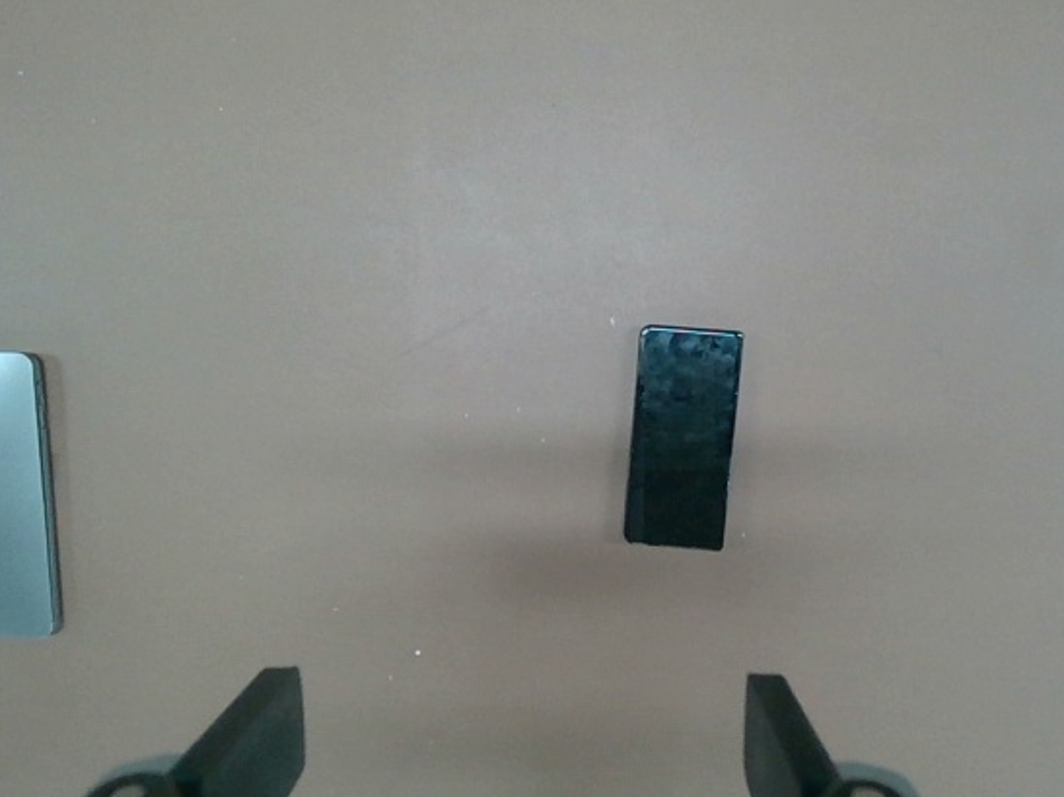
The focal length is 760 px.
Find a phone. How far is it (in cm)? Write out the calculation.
Pixel: (685, 366)
Edges: (674, 544), (691, 329)
Size in the image = √((691 − 674)² + (544 − 329)²) = 216 px
Real size ≈ 15.6 cm
Depth = focal length × real size ÷ size in the image = 760 × 15.6 ÷ 216 = 54.9 cm
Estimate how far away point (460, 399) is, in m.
0.542
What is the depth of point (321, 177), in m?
0.524
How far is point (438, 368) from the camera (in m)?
0.540
